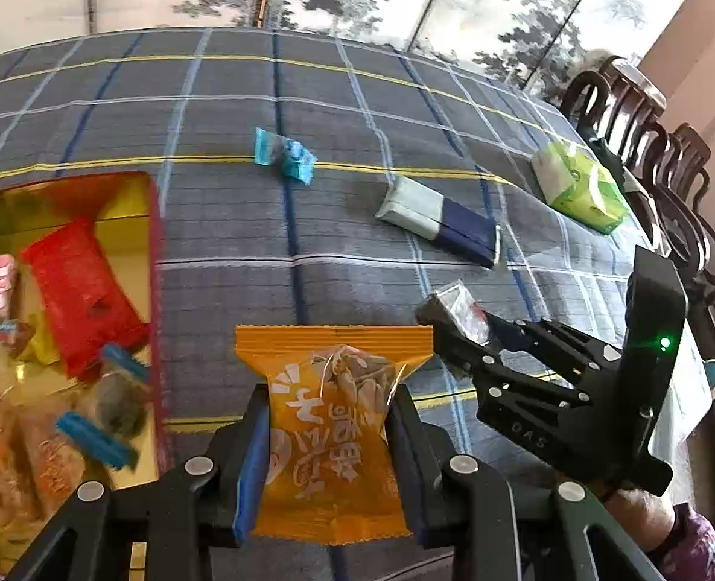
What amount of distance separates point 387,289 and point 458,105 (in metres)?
0.377

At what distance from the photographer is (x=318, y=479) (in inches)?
3.84

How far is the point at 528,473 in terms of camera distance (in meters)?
0.232

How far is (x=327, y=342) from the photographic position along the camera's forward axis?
0.119m

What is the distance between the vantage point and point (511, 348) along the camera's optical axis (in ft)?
0.780

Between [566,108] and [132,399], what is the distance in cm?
165.4

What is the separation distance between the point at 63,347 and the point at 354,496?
187 mm

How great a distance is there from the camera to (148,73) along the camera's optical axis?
1.090 feet

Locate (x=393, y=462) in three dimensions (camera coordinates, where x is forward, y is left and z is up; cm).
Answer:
(9.5, -1.0, -4.8)

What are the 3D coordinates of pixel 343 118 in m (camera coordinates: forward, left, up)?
(0.373, 0.014, 0.187)

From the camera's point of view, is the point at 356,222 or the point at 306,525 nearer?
the point at 306,525

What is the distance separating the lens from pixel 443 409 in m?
0.238

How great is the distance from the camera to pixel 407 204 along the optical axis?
306 millimetres

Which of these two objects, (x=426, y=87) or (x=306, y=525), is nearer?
(x=306, y=525)

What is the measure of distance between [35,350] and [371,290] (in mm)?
232

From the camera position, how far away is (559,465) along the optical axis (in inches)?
5.90

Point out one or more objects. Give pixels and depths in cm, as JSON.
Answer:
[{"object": "red toffee tin", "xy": [50, 205], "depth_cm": 18.9}, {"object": "orange snack packet", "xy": [334, 434], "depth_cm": 10.3}, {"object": "plaid tablecloth", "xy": [213, 90], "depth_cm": 34.2}, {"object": "light blue sweet", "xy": [286, 157], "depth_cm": 28.9}, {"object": "green packet", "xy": [578, 184], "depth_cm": 39.7}, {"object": "red packet", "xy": [84, 295], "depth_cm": 18.3}]

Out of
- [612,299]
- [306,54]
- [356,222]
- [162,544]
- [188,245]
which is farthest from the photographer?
[306,54]
